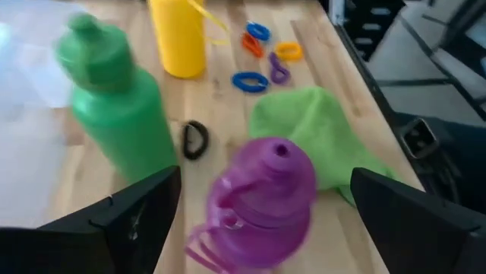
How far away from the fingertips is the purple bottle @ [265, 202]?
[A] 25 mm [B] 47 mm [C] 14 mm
C
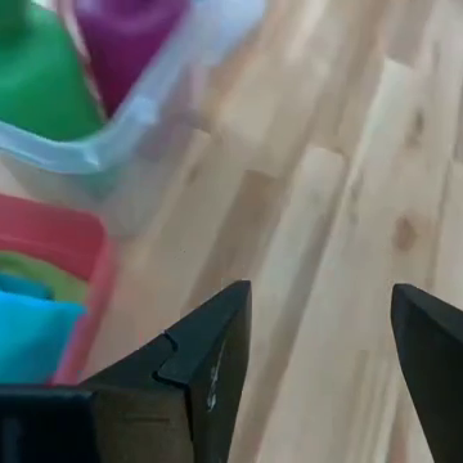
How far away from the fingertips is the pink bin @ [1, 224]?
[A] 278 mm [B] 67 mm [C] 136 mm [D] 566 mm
A
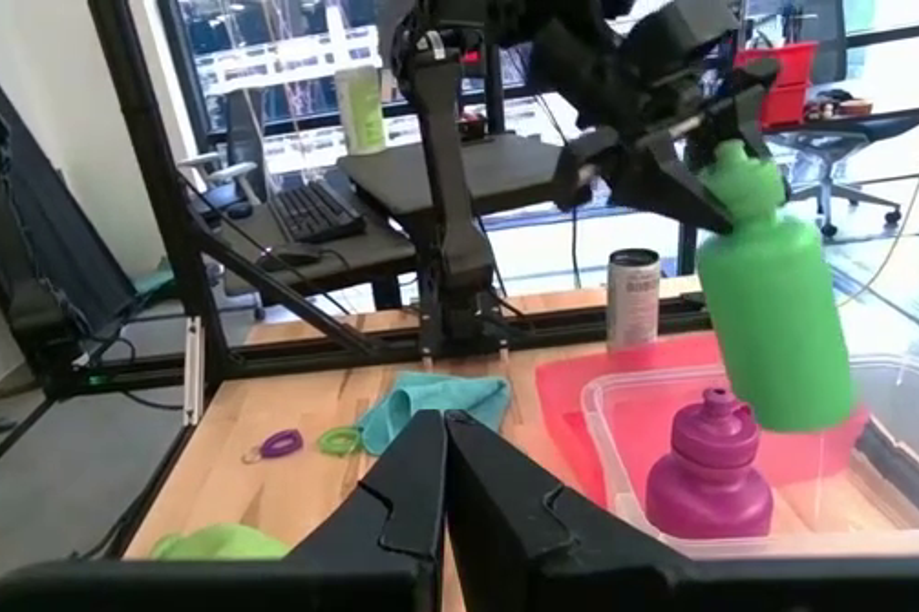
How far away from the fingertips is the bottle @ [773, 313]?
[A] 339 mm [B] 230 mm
A
